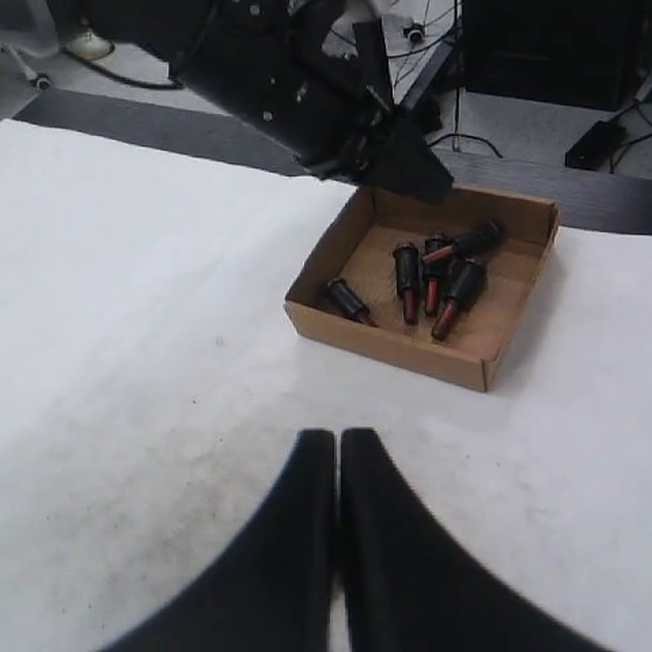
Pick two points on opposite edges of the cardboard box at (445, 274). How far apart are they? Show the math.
True span ≈ 16.2 cm
Edges: (324, 236), (526, 300)
Span in the image = √((526 - 324)² + (300 - 236)²) = 212 px
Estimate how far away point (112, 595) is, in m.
0.411
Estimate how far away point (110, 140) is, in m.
0.755
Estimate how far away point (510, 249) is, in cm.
52.4
